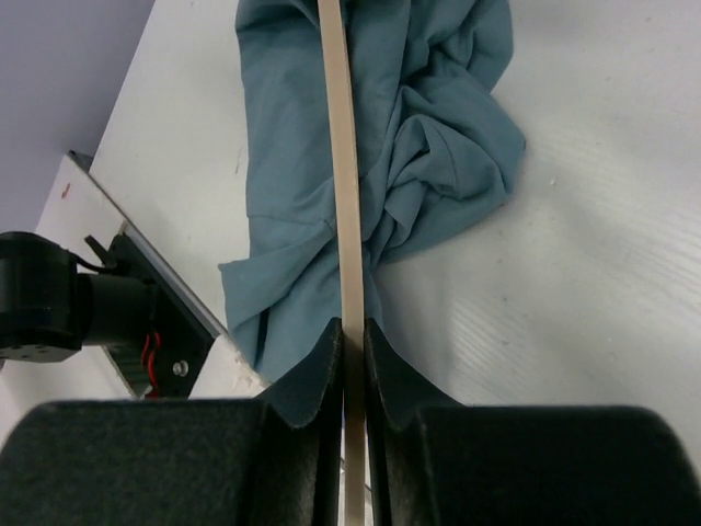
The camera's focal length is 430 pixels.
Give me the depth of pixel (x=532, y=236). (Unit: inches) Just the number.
9.0
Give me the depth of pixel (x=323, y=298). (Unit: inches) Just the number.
9.0
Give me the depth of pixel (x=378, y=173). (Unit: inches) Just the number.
8.4
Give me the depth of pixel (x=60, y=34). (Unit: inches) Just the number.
19.1
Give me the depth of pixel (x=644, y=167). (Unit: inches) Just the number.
8.0
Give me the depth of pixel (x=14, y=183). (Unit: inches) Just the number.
20.9
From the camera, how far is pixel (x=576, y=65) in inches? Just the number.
8.8
